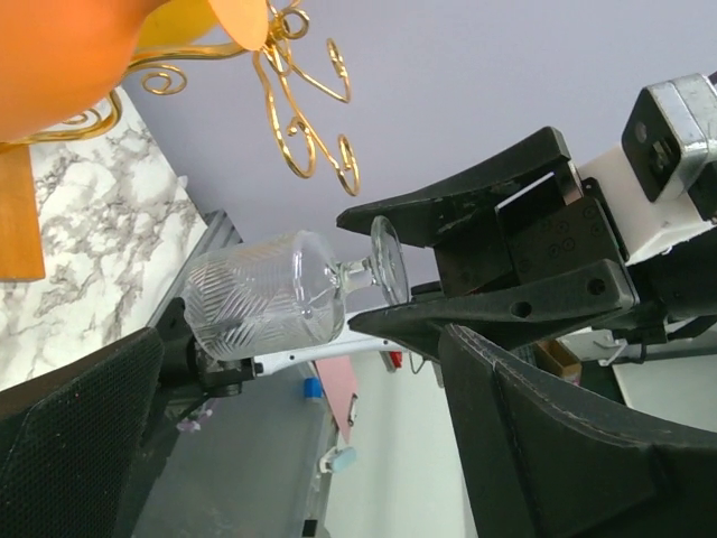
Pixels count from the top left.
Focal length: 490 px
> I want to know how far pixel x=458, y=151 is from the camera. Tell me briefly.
The depth of pixel x=458, y=151 is 71.7 centimeters.
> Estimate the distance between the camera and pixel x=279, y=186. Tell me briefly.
The camera's distance to pixel x=279, y=186 comes out to 78.2 centimeters.
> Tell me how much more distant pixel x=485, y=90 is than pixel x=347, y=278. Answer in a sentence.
The difference in camera distance, pixel x=485, y=90 minus pixel x=347, y=278, is 40.1 centimeters.
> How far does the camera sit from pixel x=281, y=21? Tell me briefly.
Pixel x=281, y=21 appears at a camera distance of 31.6 centimeters.
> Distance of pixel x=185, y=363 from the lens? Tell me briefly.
The range from the camera to pixel x=185, y=363 is 55.0 centimeters.
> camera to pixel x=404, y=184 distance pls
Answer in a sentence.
From the viewpoint of this photo, pixel x=404, y=184 is 75.7 centimeters away.
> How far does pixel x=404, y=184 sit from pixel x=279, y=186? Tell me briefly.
Going straight from pixel x=279, y=186 to pixel x=404, y=184 covers 20.1 centimeters.
